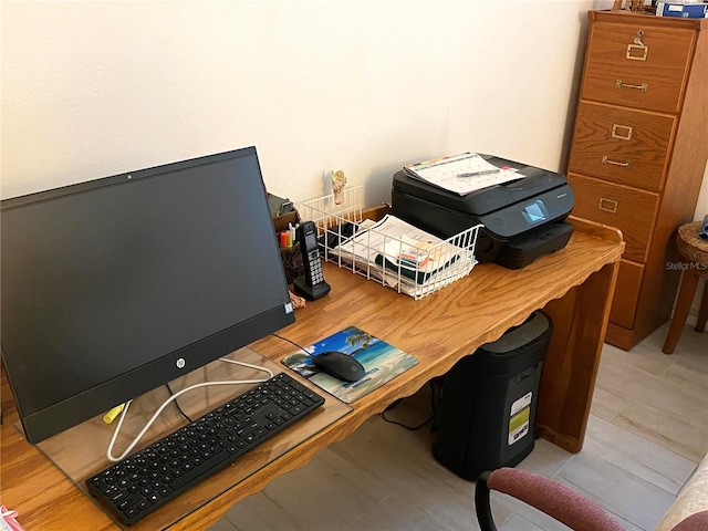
**need distance the white wire basket at [388, 246] to the black printer at [498, 211]
In feet, please. Answer in JSON.**
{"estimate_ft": 0.9}

**Tell me the distance from the viewpoint to the black printer at [498, 211]. In feet, please. Answer in JSON.**
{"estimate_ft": 7.7}

**Please report the distance between the lens and the white wire basket at [388, 246]. In feet, please. Answer in JSON.**
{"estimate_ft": 7.5}

**From this vantage point, how far off is the computer keyboard at [201, 448] (feet)? Answer in JSON.**
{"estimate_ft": 5.7}

**The computer keyboard at [201, 448] to the cordless phone at [310, 264], how far (feet)? Answer in JSON.**
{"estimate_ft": 1.8}

